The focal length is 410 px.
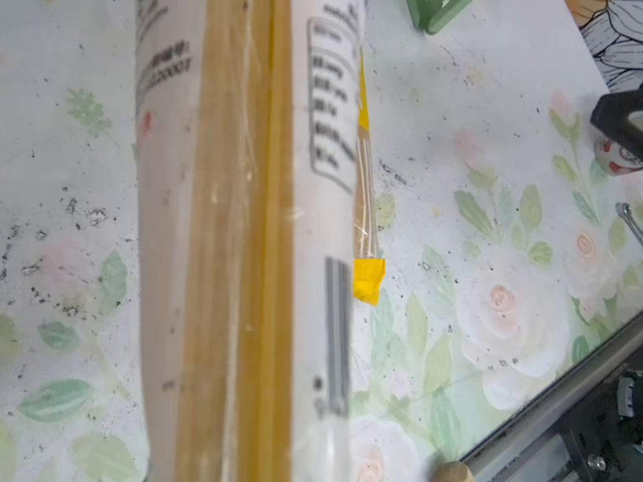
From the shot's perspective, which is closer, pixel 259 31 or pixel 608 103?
pixel 259 31

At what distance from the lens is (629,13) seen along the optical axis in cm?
64.8

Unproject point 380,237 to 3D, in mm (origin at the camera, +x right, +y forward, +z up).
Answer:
(45, 361, 4)

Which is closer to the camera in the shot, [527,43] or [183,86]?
[183,86]

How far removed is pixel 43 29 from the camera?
248mm

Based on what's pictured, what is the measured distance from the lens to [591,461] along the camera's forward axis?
1.350ft

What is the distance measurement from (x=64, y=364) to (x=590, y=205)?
1.806 feet

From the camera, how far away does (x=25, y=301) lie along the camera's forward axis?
0.691 feet

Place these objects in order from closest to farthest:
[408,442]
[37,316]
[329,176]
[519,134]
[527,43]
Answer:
1. [329,176]
2. [37,316]
3. [408,442]
4. [519,134]
5. [527,43]

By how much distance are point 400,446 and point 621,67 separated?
619mm

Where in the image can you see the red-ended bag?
(243, 256)

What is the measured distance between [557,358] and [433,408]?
16.1cm

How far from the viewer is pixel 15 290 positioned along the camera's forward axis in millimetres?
209

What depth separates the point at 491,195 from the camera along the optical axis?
0.448 m

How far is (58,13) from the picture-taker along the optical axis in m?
0.256

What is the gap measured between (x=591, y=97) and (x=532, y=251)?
264 mm

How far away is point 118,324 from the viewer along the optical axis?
23.5 cm

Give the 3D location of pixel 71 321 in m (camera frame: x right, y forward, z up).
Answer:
(-0.146, 0.222, -0.044)
